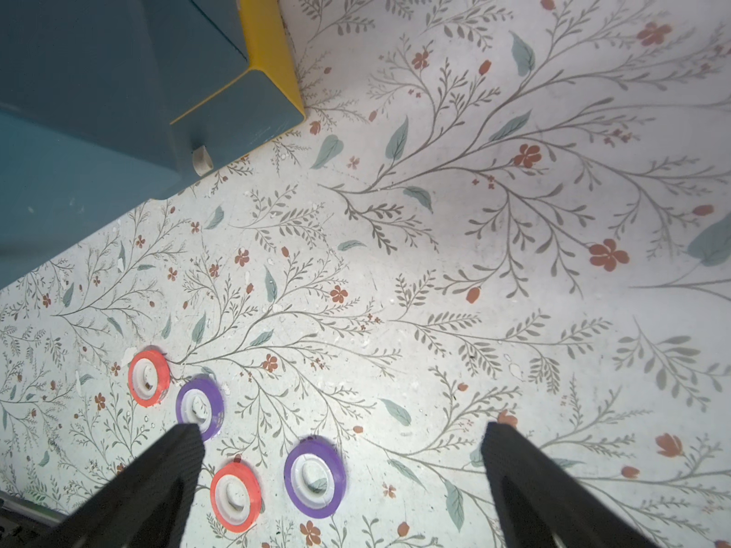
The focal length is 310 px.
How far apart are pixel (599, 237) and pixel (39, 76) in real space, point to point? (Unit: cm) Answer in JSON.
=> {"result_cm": 26.8}
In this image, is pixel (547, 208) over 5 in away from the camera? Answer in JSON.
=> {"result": true}
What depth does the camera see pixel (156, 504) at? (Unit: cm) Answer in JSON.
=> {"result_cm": 7.7}
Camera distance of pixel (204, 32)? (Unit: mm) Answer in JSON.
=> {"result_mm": 162}
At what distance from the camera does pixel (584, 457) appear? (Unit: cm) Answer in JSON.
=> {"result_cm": 20.4}
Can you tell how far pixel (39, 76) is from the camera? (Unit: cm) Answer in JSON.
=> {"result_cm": 7.2}
